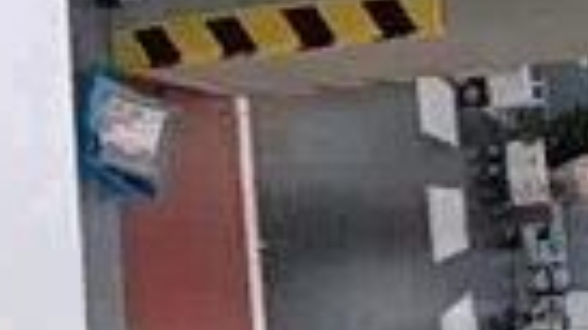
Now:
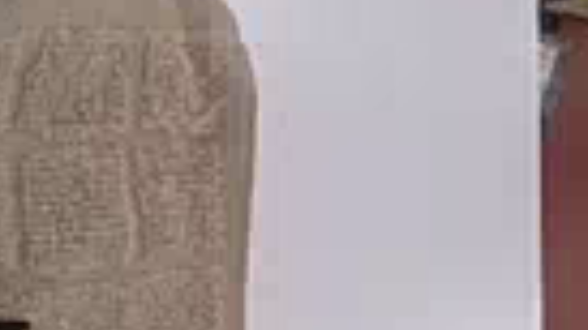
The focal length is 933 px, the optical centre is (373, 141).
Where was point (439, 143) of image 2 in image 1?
out of view
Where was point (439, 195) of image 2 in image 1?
out of view
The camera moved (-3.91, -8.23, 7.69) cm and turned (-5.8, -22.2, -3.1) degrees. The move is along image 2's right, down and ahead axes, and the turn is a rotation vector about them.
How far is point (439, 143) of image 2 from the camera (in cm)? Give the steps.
Same point in image 1: out of view, so can't triangulate
Depth ≈ 35.4 cm
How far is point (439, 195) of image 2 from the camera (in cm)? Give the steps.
Same point in image 1: out of view, so can't triangulate
Depth ≈ 35.4 cm
